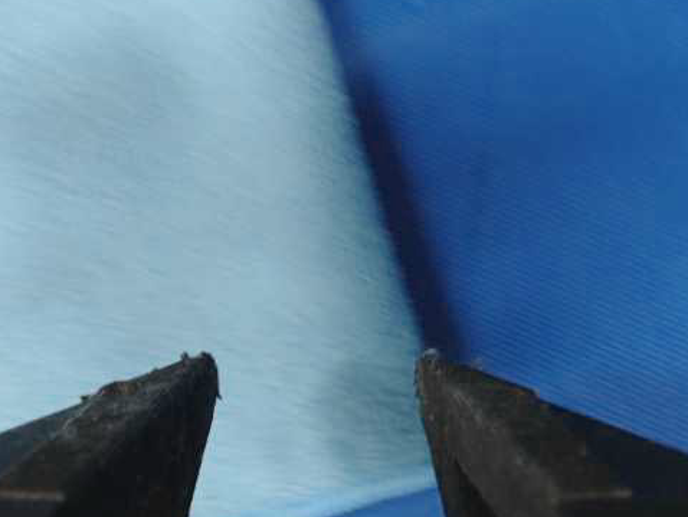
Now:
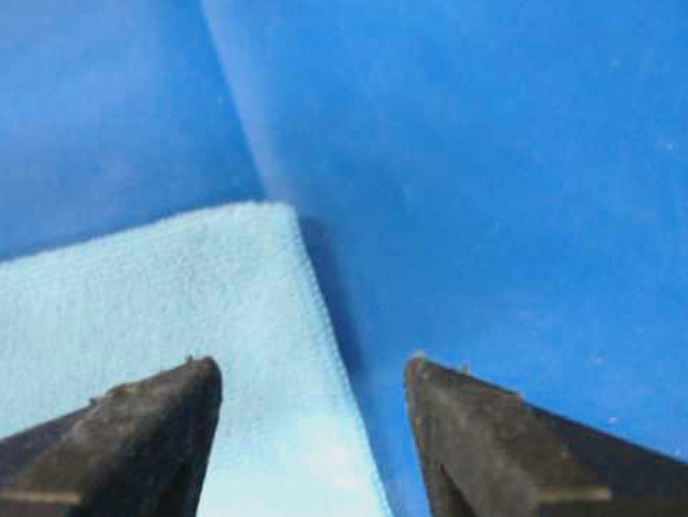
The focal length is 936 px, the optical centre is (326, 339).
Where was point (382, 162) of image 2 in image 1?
out of view
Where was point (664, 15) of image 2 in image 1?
out of view
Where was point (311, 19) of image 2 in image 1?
out of view
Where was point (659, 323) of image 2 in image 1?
out of view
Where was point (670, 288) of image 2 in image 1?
out of view
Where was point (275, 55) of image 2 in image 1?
out of view
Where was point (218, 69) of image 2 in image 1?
out of view
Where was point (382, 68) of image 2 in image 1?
out of view
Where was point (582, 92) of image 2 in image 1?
out of view
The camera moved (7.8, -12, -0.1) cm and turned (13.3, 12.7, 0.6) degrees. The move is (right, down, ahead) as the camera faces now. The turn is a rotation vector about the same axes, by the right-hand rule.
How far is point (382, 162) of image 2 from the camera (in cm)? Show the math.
In image 1: out of view, so can't triangulate
Depth ~ 27.2 cm
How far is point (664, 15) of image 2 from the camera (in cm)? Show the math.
In image 1: out of view, so can't triangulate
Depth ~ 29.7 cm
